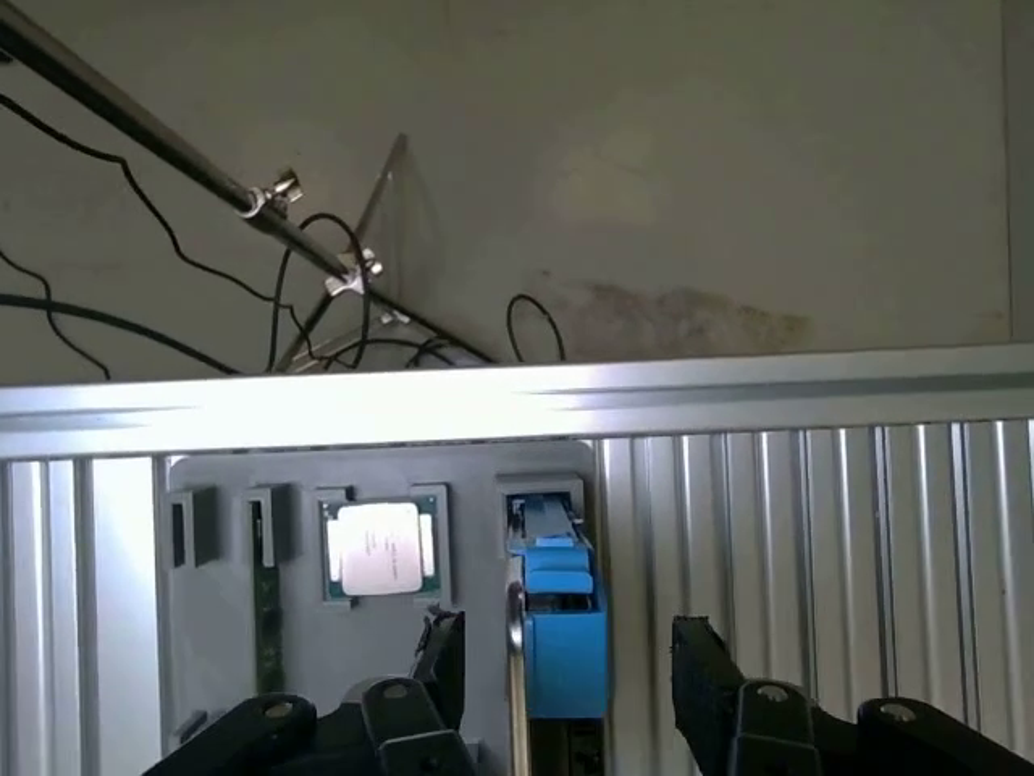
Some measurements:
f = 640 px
Say how far the square silver processor chip at (375, 556) is from the metal rod at (26, 41).
I get 27.1 centimetres.
Measure the width of the square silver processor chip at (375, 556) from the image.
I'd estimate 4.3 centimetres.
